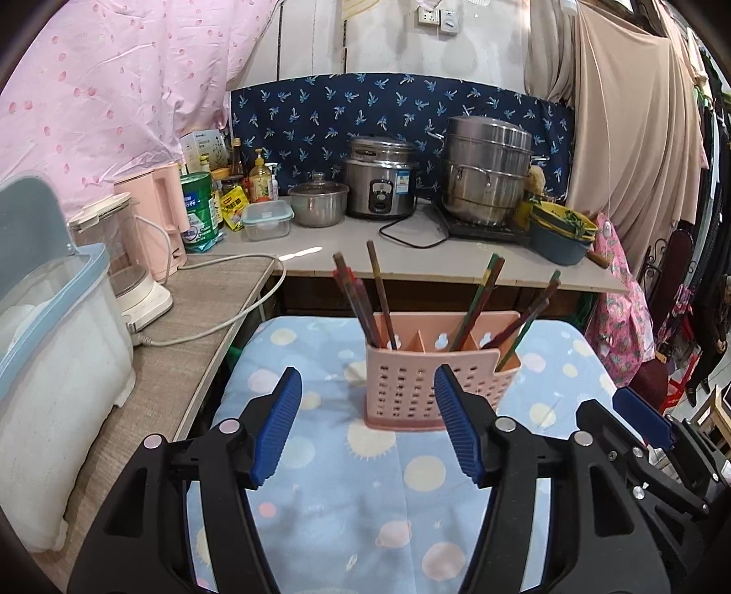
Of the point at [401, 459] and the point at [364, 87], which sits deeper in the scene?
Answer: The point at [364, 87].
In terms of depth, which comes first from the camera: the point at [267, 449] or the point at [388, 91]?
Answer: The point at [267, 449].
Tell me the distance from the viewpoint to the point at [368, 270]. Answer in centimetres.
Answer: 61.1 centimetres.
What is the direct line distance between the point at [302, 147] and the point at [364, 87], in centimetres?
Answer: 35.0 centimetres.
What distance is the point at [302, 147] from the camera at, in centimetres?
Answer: 100.2 centimetres.
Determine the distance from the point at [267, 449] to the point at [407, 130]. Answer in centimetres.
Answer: 110.6 centimetres.
